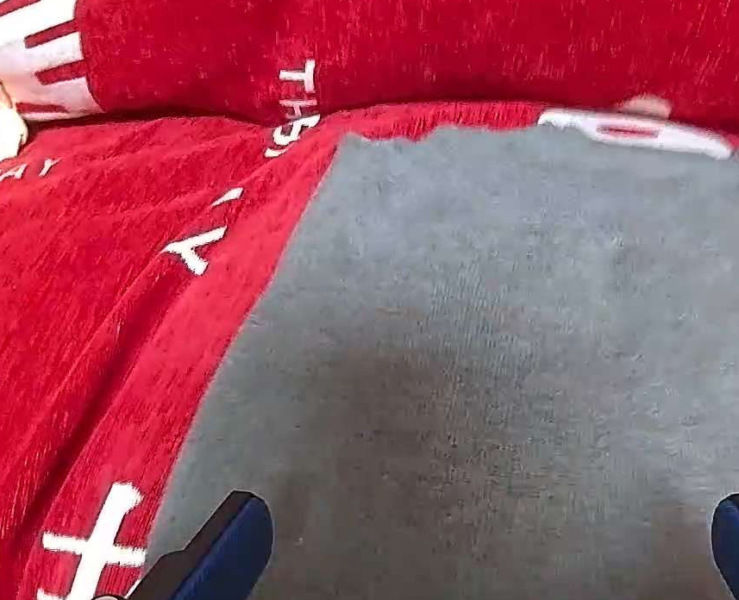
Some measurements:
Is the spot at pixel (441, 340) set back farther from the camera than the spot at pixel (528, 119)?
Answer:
no
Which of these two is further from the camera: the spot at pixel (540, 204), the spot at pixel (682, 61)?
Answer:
the spot at pixel (682, 61)
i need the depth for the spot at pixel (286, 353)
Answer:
18.1 centimetres
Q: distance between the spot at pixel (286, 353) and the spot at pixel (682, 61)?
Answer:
30.7 centimetres
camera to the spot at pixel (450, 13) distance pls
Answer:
30.4 centimetres
